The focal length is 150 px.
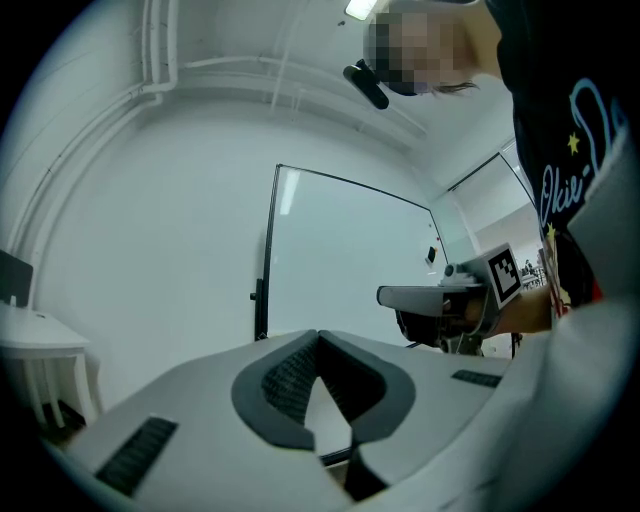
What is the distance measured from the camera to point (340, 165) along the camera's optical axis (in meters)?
1.315

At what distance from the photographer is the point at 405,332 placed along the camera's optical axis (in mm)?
183

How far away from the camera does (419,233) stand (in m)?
0.853

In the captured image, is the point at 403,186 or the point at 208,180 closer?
the point at 208,180

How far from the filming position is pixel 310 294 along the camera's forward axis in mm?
501

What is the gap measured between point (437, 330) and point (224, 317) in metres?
0.788

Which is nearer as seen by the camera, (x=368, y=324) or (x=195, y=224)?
(x=368, y=324)

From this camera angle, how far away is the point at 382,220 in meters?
0.753

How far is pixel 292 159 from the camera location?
3.665 feet

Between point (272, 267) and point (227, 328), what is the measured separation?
430mm

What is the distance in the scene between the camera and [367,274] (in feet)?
2.001

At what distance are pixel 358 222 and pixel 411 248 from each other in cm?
36.1

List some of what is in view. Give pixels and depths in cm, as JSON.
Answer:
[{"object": "whiteboard", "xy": [344, 254], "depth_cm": 60.1}]

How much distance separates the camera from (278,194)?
58.4 cm

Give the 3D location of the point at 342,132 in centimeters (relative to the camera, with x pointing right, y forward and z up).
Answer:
(27.8, 163.4, 161.3)

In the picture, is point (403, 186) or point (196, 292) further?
point (403, 186)

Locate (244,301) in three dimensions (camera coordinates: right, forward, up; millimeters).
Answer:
(-373, 674, -222)

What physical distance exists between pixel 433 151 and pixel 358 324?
2.634 meters
